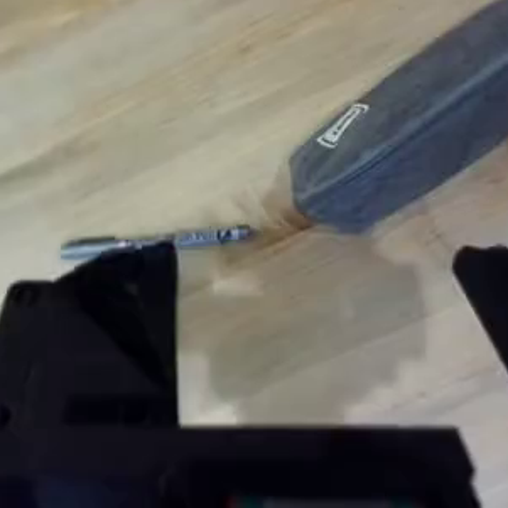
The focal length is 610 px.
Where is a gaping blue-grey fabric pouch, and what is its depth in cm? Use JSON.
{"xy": [464, 95], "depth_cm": 37.2}
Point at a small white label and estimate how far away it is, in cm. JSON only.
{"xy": [329, 139], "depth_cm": 41.2}
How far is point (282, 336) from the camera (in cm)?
44.8
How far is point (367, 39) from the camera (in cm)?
46.8
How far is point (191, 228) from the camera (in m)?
0.463
